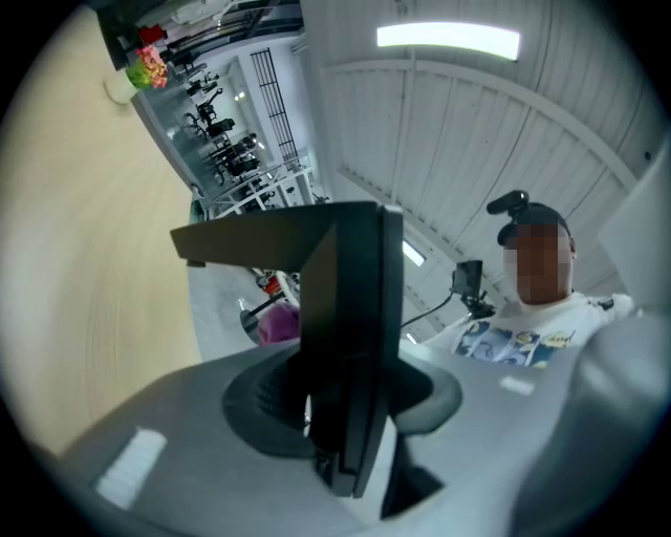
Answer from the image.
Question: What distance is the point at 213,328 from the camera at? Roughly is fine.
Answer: 116 cm

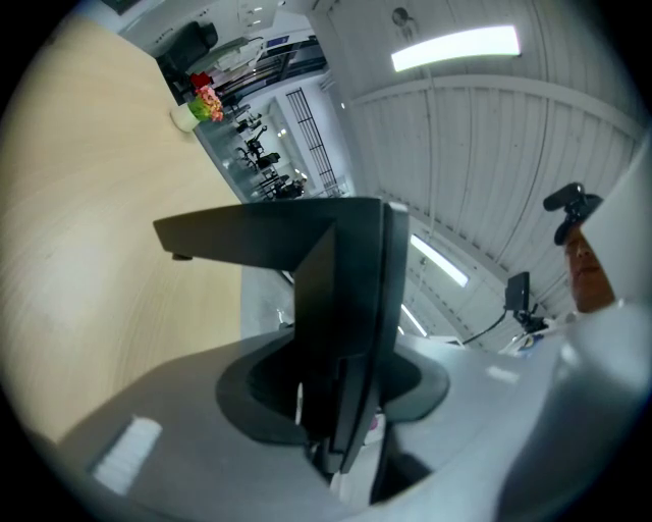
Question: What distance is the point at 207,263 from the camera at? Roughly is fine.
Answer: 32 cm

